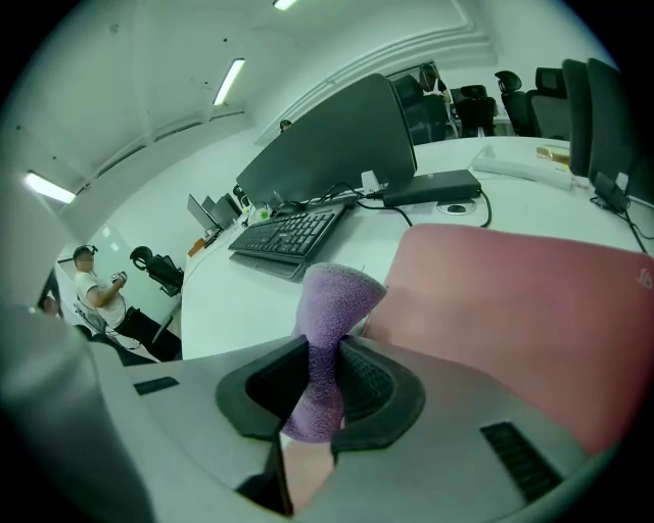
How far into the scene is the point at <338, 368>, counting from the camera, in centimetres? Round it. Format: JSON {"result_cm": 9}
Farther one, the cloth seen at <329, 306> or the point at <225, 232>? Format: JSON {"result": "point at <225, 232>"}
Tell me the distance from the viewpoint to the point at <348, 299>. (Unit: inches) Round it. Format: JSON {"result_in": 4}
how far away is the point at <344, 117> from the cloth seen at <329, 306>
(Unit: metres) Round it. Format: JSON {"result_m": 0.39}
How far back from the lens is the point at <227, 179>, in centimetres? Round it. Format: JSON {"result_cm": 315}
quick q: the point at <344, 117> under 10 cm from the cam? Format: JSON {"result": false}
